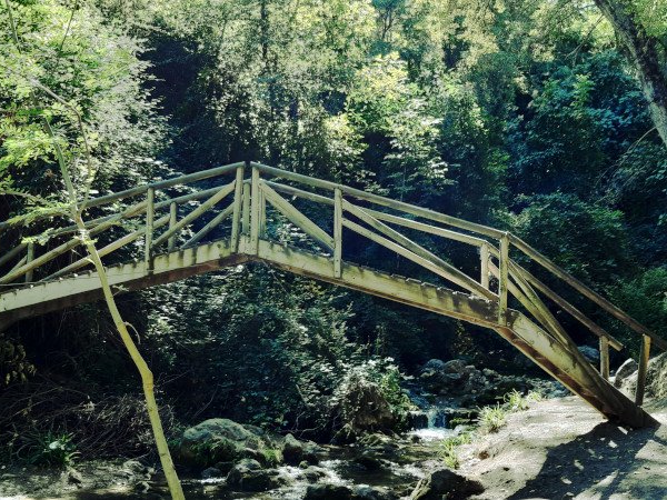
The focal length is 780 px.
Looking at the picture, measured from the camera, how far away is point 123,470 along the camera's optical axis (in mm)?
11035

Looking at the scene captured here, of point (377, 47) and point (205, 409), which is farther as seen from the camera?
point (377, 47)

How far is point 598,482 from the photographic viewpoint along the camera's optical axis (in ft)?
26.2

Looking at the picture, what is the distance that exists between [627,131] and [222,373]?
2013 cm

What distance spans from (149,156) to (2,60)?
27.0 ft

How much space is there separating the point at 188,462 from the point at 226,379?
2948 mm

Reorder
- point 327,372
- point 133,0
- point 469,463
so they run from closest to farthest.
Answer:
point 469,463 < point 327,372 < point 133,0

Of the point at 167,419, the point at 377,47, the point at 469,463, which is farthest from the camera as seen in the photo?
the point at 377,47

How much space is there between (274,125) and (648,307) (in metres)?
10.7

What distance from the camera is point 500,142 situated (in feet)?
93.7

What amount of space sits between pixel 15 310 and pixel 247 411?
16.5ft

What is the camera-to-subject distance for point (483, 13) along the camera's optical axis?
18437 mm

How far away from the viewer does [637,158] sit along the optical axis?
2501 centimetres

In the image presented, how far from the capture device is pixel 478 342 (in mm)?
23526

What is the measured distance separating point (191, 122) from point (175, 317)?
27.8ft

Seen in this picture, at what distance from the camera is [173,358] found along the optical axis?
14063 mm

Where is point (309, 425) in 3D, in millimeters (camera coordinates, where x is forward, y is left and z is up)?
(14446, 447, -3263)

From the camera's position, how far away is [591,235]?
2299 cm

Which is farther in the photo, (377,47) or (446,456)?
(377,47)

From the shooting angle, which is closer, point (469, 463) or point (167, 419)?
point (469, 463)

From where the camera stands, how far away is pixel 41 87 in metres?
7.99

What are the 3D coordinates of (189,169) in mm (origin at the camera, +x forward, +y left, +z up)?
(21083, 3934, 2202)

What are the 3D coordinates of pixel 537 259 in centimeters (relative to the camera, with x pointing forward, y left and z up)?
(955, -249, -12)
